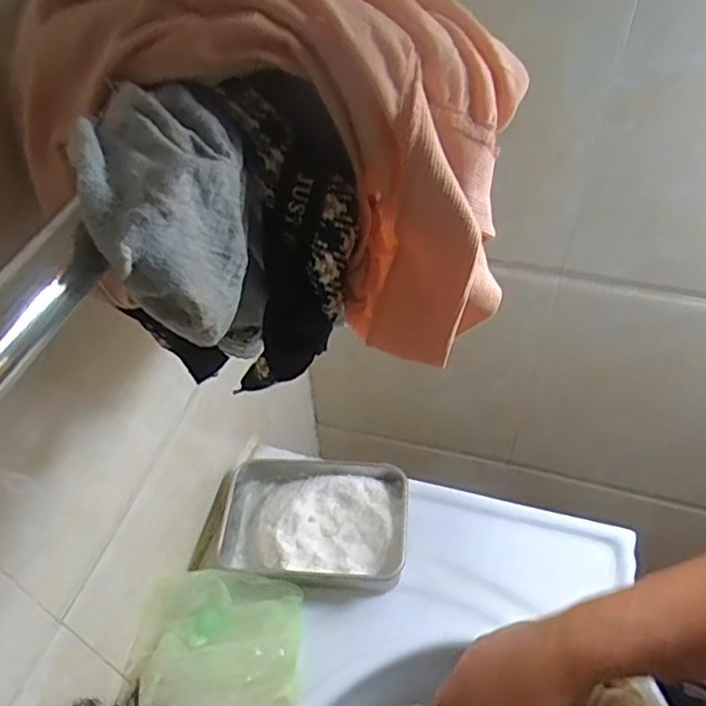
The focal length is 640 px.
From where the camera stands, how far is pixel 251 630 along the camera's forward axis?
48.4 centimetres

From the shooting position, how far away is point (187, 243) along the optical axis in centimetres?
16.3

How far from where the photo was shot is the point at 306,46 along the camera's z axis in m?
0.182

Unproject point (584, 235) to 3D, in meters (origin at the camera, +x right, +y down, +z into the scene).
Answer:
(0.186, -0.095, 0.519)

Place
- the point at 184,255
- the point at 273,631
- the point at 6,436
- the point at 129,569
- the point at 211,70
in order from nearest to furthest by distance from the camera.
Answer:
the point at 184,255 < the point at 211,70 < the point at 6,436 < the point at 129,569 < the point at 273,631

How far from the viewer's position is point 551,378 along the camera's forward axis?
0.650m

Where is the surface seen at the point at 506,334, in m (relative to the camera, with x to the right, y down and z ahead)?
(0.147, -0.018, 0.619)

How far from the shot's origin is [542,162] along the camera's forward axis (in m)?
0.483

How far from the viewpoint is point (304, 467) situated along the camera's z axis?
555mm

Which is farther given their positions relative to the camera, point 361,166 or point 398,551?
point 398,551

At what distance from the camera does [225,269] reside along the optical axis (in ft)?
0.610

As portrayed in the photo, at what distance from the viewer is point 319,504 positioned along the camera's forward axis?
0.543m

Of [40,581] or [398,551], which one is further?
[398,551]

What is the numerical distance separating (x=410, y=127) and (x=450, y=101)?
0.034 m

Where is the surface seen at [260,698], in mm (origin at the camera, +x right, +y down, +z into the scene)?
(-66, 248, 461)

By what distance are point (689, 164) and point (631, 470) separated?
14.86 inches

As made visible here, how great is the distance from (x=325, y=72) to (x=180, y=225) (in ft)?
0.214

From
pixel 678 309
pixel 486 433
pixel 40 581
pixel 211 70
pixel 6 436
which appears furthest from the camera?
pixel 486 433

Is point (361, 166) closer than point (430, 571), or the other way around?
point (361, 166)

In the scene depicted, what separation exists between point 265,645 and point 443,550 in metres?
0.158

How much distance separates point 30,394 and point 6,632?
12.5cm

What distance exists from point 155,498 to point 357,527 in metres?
0.166

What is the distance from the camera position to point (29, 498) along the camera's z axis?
1.051ft
